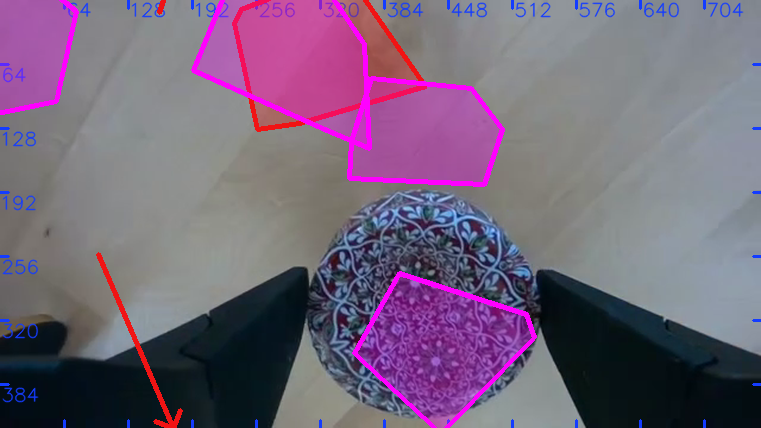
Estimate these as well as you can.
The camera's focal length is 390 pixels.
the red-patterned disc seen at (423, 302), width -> 5.9 cm
